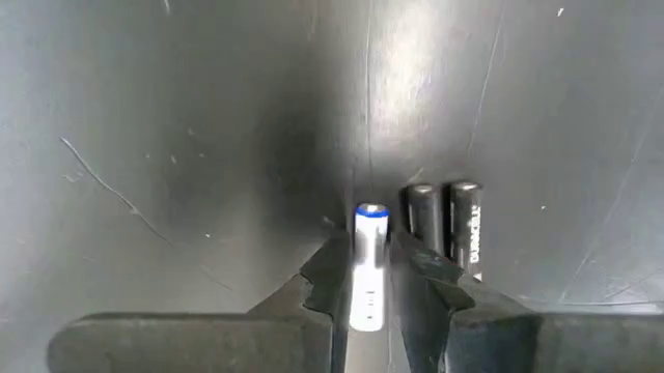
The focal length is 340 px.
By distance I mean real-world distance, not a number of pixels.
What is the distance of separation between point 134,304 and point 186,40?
90mm

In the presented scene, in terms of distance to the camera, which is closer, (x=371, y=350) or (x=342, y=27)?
(x=342, y=27)

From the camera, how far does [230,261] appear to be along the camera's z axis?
0.116 meters

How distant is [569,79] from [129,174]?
14.5 centimetres

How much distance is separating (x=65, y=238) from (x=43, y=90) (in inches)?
1.84

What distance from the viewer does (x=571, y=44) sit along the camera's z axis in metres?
0.106

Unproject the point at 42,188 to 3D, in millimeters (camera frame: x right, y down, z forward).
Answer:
(-92, 0, 104)

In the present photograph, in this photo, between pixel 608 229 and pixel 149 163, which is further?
pixel 608 229

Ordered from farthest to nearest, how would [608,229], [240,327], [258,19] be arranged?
1. [608,229]
2. [258,19]
3. [240,327]

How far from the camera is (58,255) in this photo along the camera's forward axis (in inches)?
4.35

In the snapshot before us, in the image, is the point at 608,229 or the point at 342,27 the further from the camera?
the point at 608,229

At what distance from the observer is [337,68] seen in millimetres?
102

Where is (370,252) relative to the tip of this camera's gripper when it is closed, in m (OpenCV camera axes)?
(0.001, 0.003, 0.004)

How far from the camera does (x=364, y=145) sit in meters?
0.109

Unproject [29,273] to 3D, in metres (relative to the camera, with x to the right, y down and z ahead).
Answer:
(-0.103, 0.028, 0.111)

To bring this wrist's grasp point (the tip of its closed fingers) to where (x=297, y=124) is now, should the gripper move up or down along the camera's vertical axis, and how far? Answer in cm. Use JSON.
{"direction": "up", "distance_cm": 3.8}

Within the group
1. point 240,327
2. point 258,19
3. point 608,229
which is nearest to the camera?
point 240,327

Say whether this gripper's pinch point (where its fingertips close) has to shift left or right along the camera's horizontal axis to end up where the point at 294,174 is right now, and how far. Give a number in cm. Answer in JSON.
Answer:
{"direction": "left", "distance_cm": 2.4}

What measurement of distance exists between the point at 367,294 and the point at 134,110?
0.096 metres

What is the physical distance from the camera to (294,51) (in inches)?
3.93

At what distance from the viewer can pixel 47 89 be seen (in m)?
0.097

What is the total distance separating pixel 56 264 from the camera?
0.365 ft

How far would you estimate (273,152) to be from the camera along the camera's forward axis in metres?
0.107

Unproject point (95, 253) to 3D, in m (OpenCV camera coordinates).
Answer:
(-0.080, 0.022, 0.111)

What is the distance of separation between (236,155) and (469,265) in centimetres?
8.5

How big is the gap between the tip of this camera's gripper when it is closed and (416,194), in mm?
23

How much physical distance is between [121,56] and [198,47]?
22 millimetres
